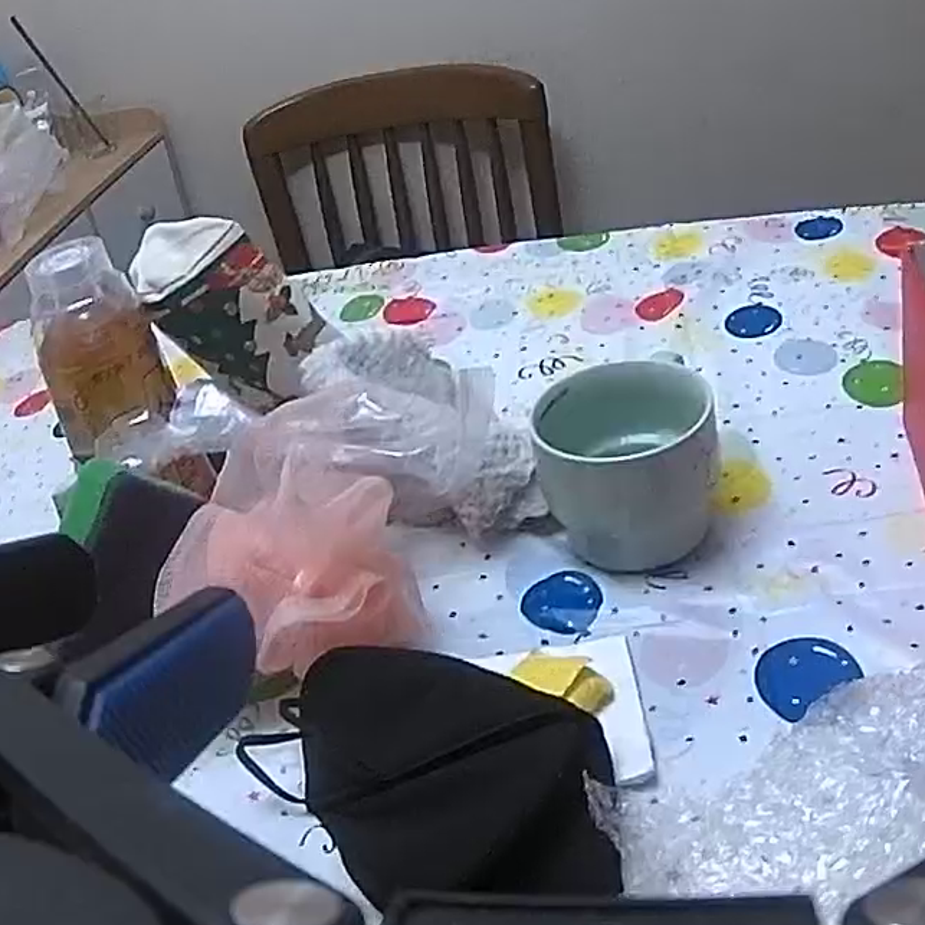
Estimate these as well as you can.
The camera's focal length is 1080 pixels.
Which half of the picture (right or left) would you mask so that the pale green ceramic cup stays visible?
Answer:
left
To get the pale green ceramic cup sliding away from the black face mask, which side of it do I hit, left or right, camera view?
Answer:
left
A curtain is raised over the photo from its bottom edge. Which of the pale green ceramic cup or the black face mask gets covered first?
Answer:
the black face mask
